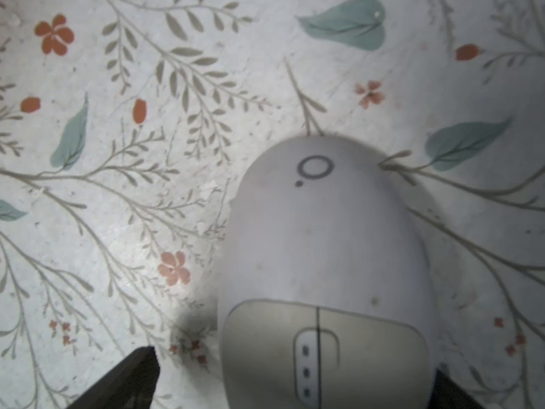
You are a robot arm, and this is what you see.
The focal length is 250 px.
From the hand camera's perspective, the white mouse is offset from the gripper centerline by 3.4 cm up.
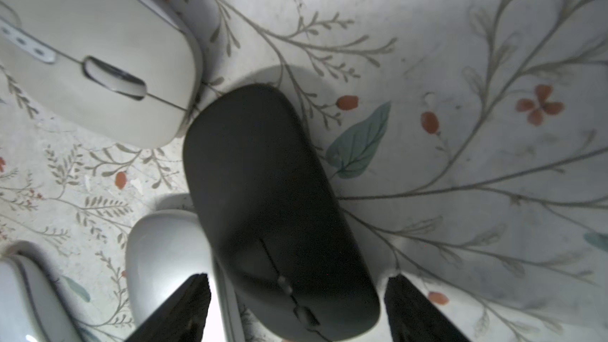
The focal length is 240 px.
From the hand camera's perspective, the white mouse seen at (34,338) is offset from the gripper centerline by 8.3 cm down.
